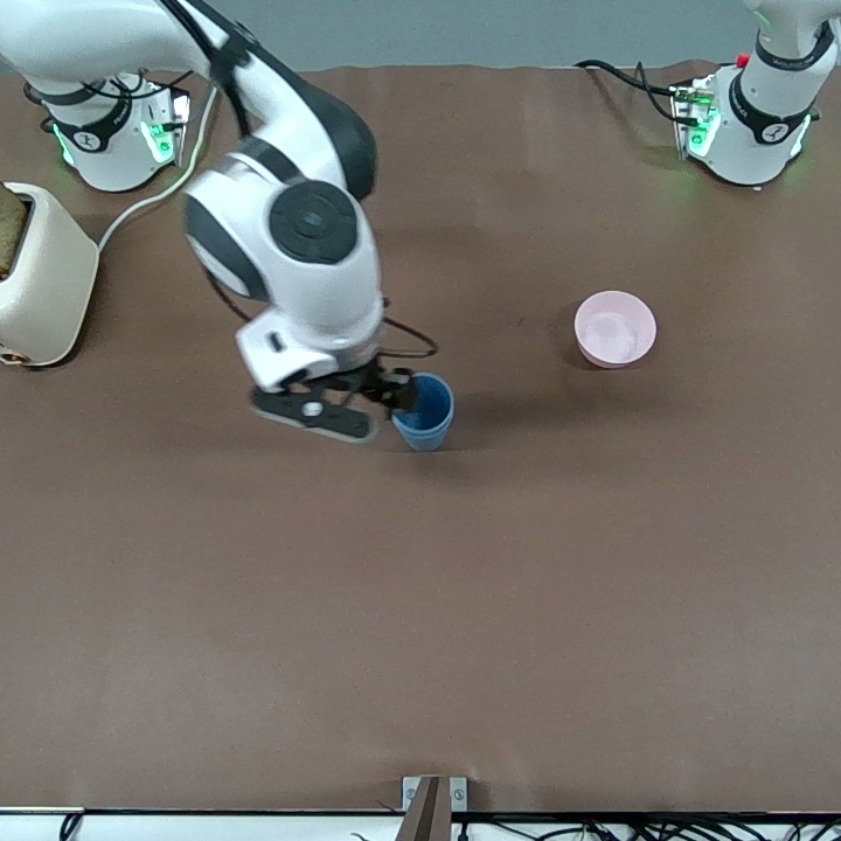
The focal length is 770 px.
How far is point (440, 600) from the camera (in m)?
1.052
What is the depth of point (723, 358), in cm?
116.7
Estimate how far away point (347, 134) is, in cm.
63.4
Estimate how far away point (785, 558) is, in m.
1.059
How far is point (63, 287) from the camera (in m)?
1.147
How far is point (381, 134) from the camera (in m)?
1.315
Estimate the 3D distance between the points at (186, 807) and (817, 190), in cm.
132.1
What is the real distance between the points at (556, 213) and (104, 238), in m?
0.745
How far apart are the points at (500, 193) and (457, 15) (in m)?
1.529
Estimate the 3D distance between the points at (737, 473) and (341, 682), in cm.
62.6
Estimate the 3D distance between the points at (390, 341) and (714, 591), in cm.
58.8
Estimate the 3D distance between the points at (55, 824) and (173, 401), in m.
0.578
